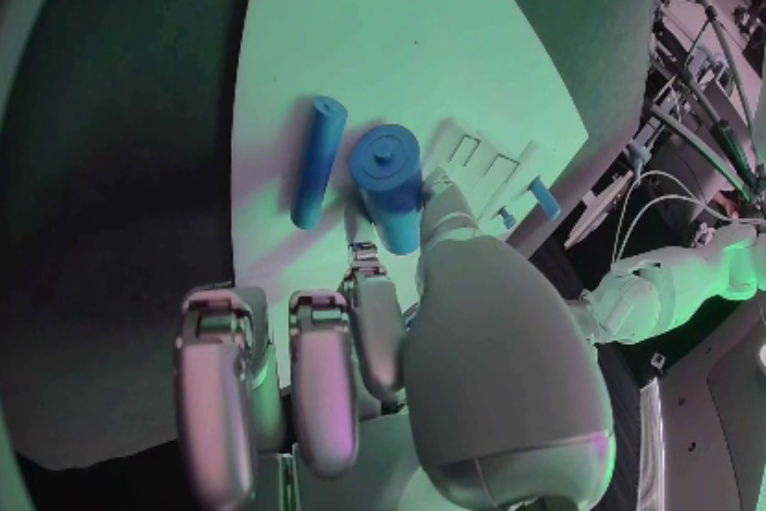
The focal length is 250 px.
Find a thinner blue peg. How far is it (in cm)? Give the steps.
Location: (319, 160)
Endpoints: (301, 228), (332, 99)
Span in pixels = sqrt((332 - 301)^2 + (228 - 99)^2) = 133 px
Physical span: about 4.9 cm
Depth = focal length * physical span / span in pixels = 250 * 4.9 / 133 = 9.2 cm
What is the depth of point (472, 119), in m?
0.14
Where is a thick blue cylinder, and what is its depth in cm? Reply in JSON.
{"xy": [389, 184], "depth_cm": 10.5}
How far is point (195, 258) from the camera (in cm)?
9.7
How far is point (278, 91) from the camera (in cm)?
7.3
